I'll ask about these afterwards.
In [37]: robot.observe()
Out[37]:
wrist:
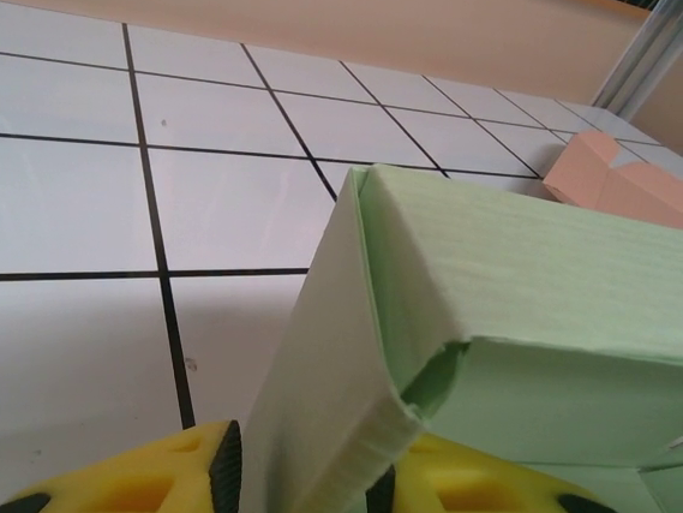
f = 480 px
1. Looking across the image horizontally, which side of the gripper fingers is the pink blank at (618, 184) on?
right
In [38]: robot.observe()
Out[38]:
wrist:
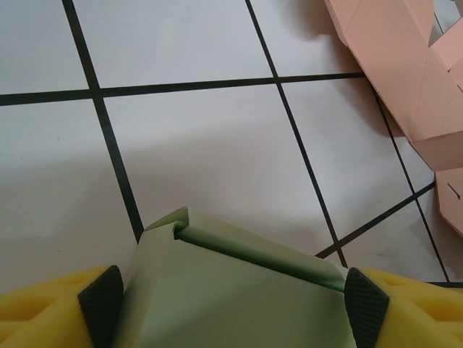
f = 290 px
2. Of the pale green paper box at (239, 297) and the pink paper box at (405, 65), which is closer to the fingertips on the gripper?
pale green paper box
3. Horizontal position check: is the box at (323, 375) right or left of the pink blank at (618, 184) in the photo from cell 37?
left
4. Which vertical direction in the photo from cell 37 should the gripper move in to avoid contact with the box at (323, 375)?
down
